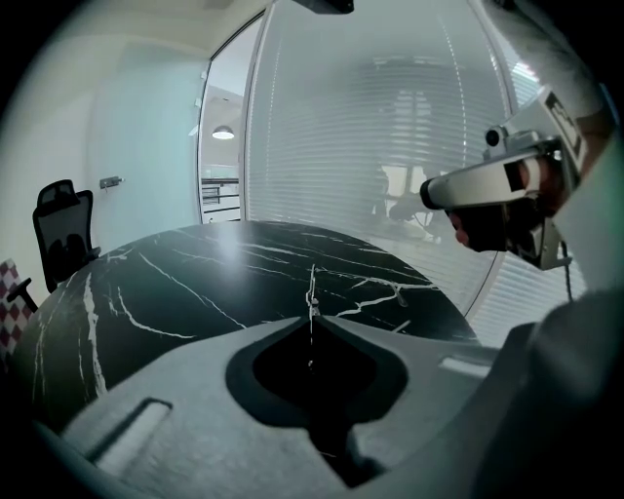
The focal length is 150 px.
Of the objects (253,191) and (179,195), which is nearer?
(253,191)

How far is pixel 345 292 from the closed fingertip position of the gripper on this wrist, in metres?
0.10

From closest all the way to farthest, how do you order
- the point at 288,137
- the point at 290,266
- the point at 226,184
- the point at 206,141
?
the point at 290,266 → the point at 288,137 → the point at 226,184 → the point at 206,141

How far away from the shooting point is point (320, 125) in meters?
0.46

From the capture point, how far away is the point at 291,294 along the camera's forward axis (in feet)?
0.62

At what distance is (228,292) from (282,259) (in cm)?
12.0

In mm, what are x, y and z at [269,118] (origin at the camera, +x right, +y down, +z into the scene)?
(-204, -612, 556)

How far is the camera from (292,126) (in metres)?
0.52

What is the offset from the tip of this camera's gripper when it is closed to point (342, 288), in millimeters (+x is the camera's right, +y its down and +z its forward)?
(36, 9, 98)

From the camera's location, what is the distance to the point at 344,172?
0.47 metres

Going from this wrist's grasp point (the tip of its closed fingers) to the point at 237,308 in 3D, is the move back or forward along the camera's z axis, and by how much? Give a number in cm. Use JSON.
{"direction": "forward", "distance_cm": 4.5}

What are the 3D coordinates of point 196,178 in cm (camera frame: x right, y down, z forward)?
(-117.8, -69.1, 119.3)

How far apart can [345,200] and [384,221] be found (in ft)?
0.50

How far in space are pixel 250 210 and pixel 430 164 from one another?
828 mm

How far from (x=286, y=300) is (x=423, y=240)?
1.434ft

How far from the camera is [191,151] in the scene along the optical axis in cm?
105.5

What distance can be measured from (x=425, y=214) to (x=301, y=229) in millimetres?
387

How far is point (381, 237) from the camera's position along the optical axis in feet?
1.51

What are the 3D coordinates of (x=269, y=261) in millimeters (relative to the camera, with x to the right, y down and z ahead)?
(-80, 28, 267)

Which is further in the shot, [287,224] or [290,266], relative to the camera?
[287,224]

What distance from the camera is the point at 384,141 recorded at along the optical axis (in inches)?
14.74

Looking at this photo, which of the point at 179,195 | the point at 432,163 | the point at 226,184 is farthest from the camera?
the point at 226,184

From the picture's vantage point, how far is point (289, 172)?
0.58 m

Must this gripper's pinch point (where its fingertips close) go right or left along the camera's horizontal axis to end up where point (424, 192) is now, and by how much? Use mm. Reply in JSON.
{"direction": "right", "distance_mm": 88}

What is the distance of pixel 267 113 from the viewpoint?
0.55m

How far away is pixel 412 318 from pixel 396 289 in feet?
0.20

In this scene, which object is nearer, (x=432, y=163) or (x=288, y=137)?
(x=432, y=163)
